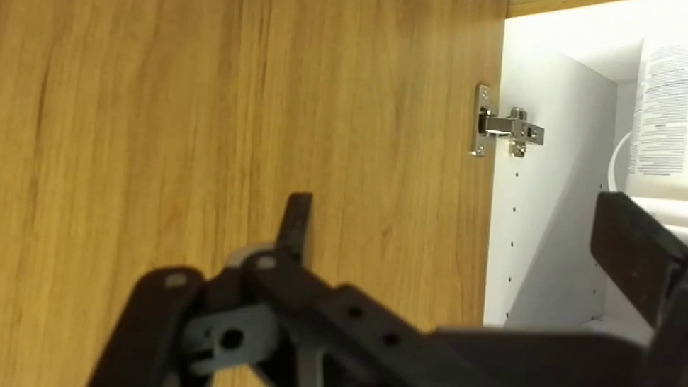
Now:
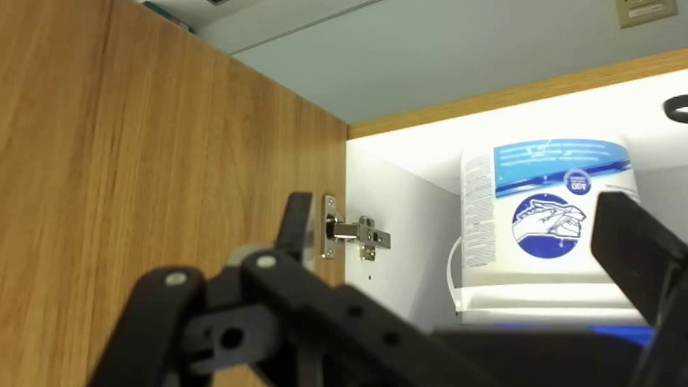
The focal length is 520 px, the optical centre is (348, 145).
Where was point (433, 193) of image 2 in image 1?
[592, 81]
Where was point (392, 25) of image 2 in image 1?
out of view
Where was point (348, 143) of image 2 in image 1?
[507, 22]
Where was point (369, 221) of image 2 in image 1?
[522, 114]
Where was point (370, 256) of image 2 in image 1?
[520, 153]
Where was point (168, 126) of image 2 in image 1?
[319, 6]
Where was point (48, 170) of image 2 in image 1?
[198, 62]
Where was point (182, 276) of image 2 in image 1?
on the gripper
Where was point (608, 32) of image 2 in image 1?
out of view
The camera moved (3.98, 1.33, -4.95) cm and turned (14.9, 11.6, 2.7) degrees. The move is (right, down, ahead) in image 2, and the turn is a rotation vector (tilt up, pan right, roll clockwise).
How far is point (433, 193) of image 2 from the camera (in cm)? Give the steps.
Match in image 1: (592, 81)
Lens distortion: small
Corrected for the turn = (592, 81) rotated by (-14.9, -11.6, -2.7) degrees = (473, 209)
Parallax in x = 473 − 433 = 40 px
Pixels from centre = 473 − 348 = 125 px
Depth = (focal length × move right − pixels from centre × move ahead) / parallax = (520 × 3.98 − 125 × (-4.95)) / 40 = (2069.6 − (-618.75)) / 40 = 2688.35 / 40 = 67.2 cm
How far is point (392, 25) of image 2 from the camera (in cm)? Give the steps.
Match in image 1: out of view, so can't triangulate
Estimated depth ≈ 98.3 cm
